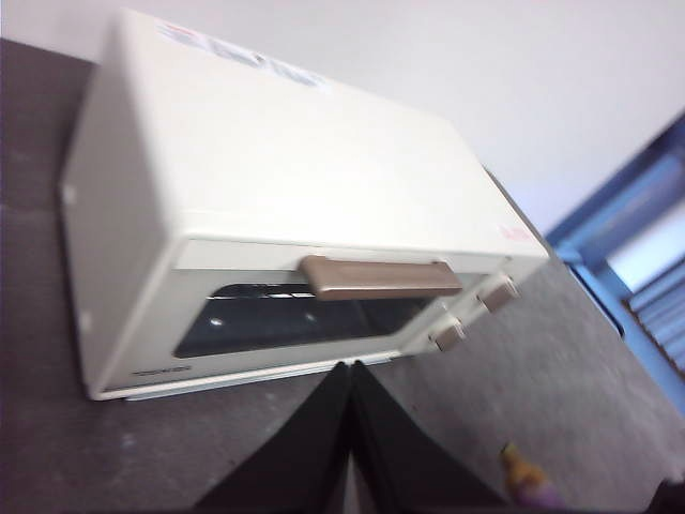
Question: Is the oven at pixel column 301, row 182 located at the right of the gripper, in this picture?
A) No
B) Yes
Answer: A) No

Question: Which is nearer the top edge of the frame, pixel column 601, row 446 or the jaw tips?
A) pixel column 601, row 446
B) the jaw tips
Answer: B) the jaw tips

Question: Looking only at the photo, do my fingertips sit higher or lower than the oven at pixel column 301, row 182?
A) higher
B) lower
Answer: B) lower

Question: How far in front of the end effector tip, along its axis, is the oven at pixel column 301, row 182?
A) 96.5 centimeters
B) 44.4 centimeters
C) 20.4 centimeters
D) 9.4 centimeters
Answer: C) 20.4 centimeters

